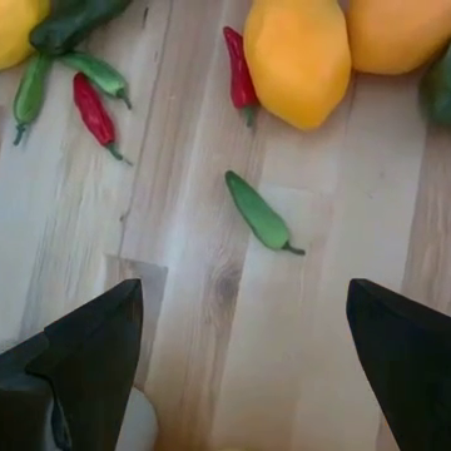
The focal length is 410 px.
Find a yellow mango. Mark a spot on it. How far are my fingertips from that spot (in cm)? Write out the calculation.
Where the fingertips would meet: pixel (245, 300), depth ≈ 11.0 cm
Yellow mango: pixel (295, 33), depth ≈ 19.8 cm
Ahead = object depth - fingertip depth = 19.8 - 11.0 = 8.8 cm
Right of the fingertips ≈ 3.3 cm
Down from the fingertips ≈ -11.6 cm
Straight-line distance = √(ahead² + right² + down²) = √(8.8² + 3.3² + (-11.6)²) = 14.9 cm
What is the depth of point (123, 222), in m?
0.25
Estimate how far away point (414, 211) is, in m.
0.23
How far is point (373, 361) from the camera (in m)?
0.09
